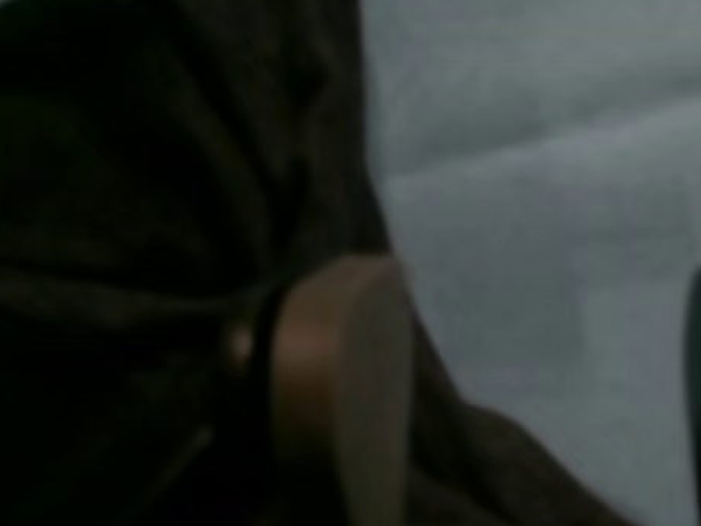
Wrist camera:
<question>What's the camera depth reading for pixel (336, 48)?</question>
<answer>20 cm</answer>
<question>Is pixel (523, 92) less than 40 cm away from where the picture was taken? (yes/no)</question>
<answer>Yes</answer>
<question>At what distance from the camera does pixel (573, 209) appear?</question>
<answer>21 cm</answer>
<question>What's the length of the vector from pixel (666, 494) to pixel (573, 209)?</question>
<answer>7 cm</answer>
<question>So how far away from us is pixel (104, 307) in this picture?</question>
<answer>20 cm</answer>
<question>Report the depth value at pixel (446, 477).</question>
<answer>19 cm</answer>
<question>How far does the camera sit from pixel (666, 494)?</question>
<answer>19 cm</answer>
<question>Depth estimate for pixel (449, 389), please.</question>
<answer>20 cm</answer>
